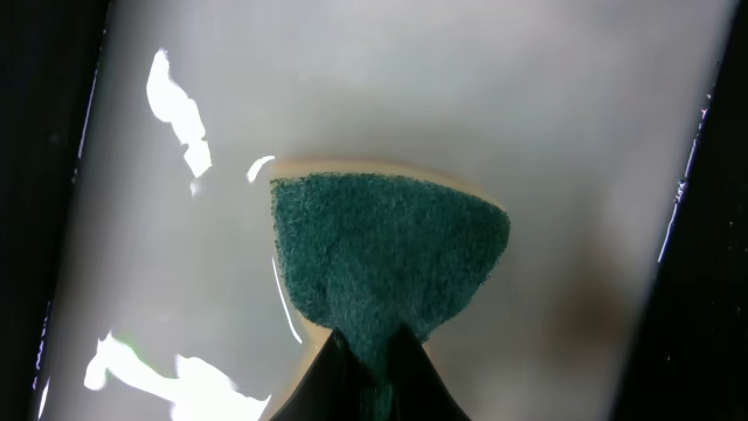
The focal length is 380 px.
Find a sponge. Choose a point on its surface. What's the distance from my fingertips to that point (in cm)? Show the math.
Where the fingertips would meet: at (370, 346), depth ~ 9.5 cm
Sponge: at (393, 235), depth ~ 9.4 cm
Ahead = object depth - fingertip depth = 9.4 - 9.5 = -0.1 cm
Right of the fingertips ~ 0.6 cm
Down from the fingertips ~ -2.8 cm
Total distance = sqrt(ahead**2 + right**2 + down**2) = sqrt((-0.1)**2 + 0.6**2 + (-2.8)**2) = 2.9 cm
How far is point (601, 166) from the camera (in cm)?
11.4
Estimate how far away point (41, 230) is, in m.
0.094
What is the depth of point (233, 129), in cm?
10.4
